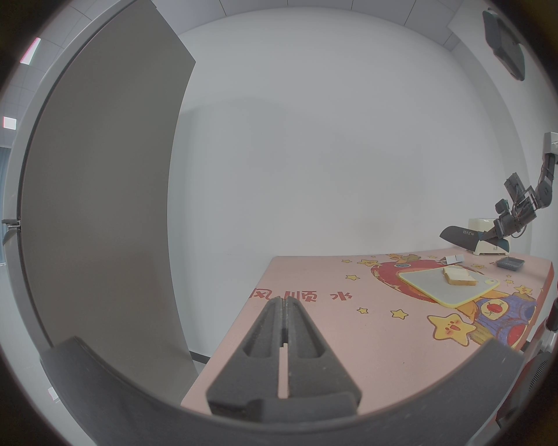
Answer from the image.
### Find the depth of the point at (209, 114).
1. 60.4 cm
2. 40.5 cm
1

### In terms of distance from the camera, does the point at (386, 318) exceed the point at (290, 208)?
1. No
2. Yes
1

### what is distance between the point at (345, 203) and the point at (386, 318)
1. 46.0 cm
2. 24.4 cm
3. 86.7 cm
1

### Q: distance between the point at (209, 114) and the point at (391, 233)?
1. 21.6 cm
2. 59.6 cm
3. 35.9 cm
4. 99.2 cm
4

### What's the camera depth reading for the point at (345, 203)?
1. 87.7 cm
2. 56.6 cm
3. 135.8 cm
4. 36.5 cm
2

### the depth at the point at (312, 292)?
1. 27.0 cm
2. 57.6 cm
1

